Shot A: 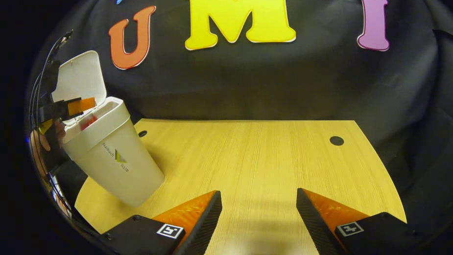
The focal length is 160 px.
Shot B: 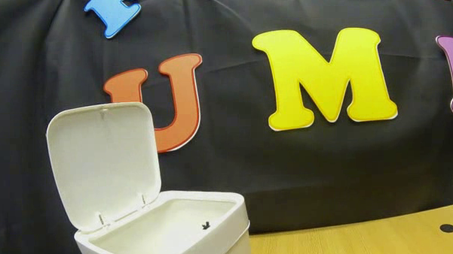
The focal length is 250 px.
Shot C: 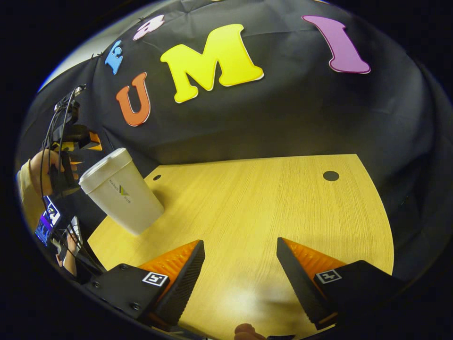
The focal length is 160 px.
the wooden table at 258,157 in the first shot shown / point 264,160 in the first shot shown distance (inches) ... 0.8
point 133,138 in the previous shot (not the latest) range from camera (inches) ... 14.6
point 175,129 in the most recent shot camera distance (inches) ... 24.7
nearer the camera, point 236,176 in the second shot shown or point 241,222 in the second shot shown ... point 241,222 in the second shot shown
